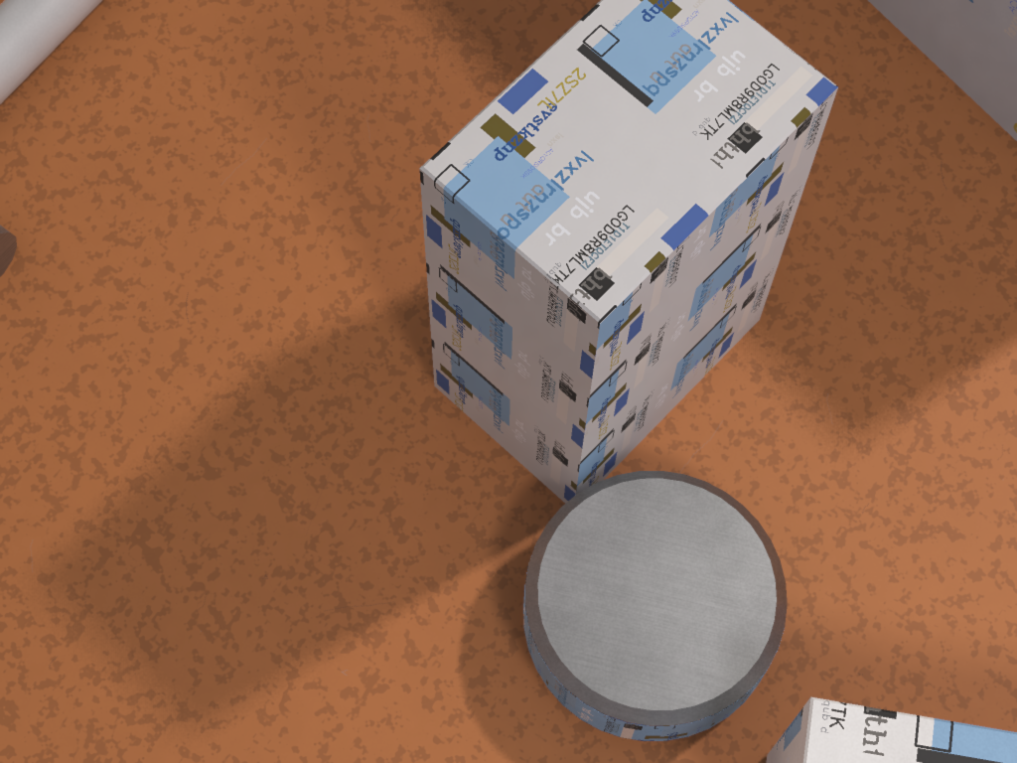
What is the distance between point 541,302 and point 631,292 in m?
0.03

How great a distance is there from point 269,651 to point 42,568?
8.4 centimetres

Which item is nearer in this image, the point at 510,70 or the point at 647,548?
the point at 647,548

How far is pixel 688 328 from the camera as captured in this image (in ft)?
2.00

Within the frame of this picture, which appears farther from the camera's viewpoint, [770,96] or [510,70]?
[510,70]

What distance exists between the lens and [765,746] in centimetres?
64.3

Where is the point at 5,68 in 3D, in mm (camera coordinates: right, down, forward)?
(-183, -114, 708)

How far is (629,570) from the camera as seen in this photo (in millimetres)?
628

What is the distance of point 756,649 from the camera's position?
619 millimetres

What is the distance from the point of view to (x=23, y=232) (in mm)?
707

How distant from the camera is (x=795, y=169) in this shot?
571 millimetres

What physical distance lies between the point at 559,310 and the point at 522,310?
0.083ft

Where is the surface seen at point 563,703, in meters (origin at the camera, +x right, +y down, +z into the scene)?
(0.018, 0.106, 0.639)

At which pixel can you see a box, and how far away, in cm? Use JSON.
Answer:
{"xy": [614, 227], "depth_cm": 52.4}

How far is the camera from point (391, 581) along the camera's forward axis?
66.2cm

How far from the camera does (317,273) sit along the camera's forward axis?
70.2 cm

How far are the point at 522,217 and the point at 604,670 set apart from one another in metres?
0.17

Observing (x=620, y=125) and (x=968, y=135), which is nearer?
(x=620, y=125)
